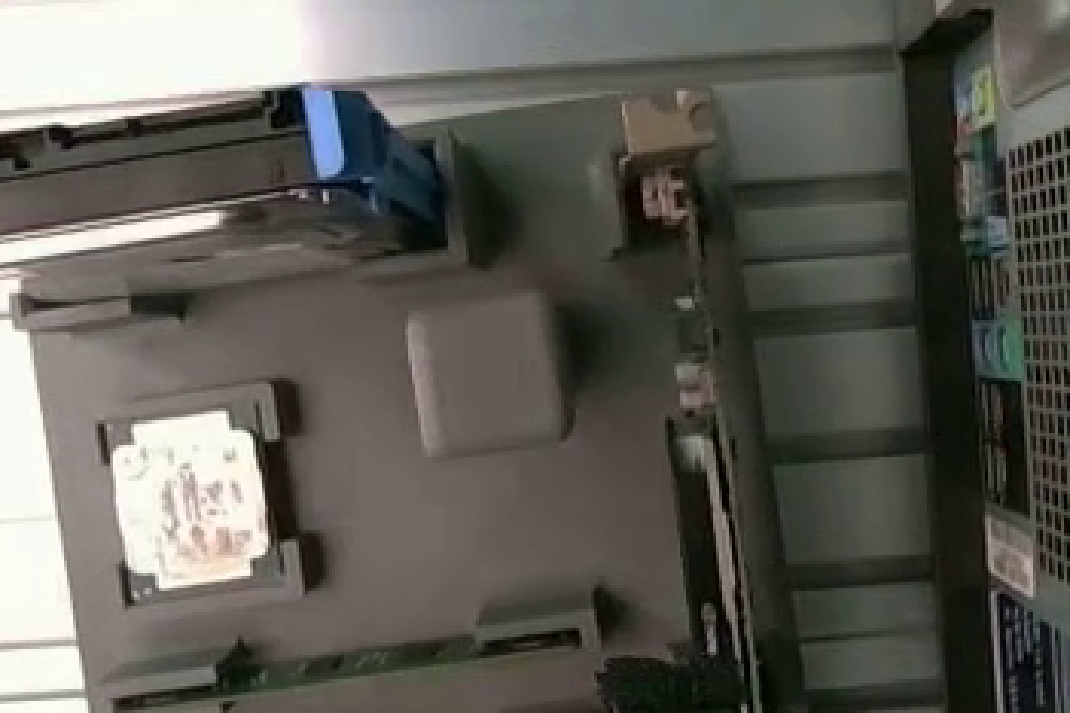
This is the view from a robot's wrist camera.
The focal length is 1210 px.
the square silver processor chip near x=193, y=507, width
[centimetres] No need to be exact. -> 4 centimetres
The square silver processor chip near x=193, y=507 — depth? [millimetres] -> 350 millimetres
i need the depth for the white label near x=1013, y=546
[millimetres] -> 334 millimetres
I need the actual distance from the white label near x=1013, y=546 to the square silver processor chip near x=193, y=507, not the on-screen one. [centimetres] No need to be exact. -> 23 centimetres
